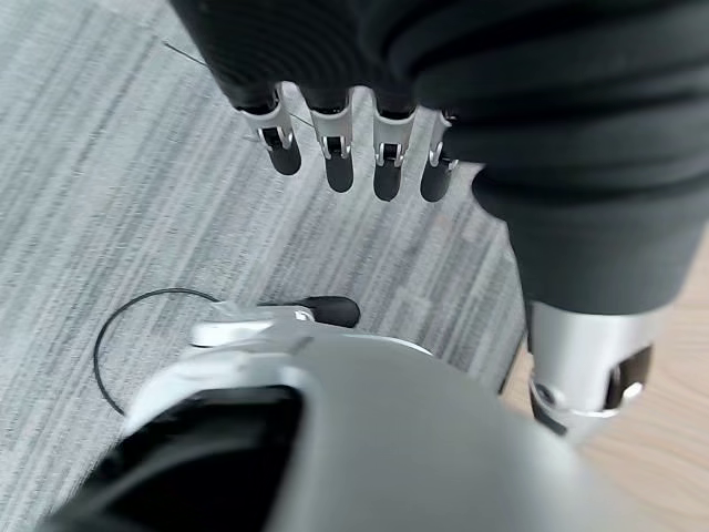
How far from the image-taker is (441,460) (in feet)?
0.42

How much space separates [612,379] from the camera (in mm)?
67

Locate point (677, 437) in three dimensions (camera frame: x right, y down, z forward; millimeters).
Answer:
(342, 167, 380)

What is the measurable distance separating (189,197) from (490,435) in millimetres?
596

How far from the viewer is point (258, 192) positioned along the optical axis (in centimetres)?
60.9

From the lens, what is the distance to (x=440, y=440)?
0.14 meters

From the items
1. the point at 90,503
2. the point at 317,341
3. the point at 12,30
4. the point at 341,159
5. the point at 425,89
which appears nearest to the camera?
the point at 425,89

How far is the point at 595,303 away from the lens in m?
0.06

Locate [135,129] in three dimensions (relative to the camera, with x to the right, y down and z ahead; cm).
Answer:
(-37.1, -25.3, 57.2)

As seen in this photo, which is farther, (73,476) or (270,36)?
(73,476)

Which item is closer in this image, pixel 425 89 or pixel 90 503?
pixel 425 89

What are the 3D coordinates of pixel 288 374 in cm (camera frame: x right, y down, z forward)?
(-3.6, 4.3, 16.6)

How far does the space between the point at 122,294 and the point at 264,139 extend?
53.7 cm

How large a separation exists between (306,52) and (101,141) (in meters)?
0.66

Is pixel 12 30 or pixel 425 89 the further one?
pixel 12 30

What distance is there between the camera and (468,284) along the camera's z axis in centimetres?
68.3

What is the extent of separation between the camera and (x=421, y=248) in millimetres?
666

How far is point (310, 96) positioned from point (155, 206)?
55.0 cm

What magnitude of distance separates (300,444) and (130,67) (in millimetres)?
707

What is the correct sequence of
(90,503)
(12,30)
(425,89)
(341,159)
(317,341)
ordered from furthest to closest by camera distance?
1. (12,30)
2. (317,341)
3. (341,159)
4. (90,503)
5. (425,89)

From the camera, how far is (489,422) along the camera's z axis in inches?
5.95

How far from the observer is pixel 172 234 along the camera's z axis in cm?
57.8

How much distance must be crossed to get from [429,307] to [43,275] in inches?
25.00
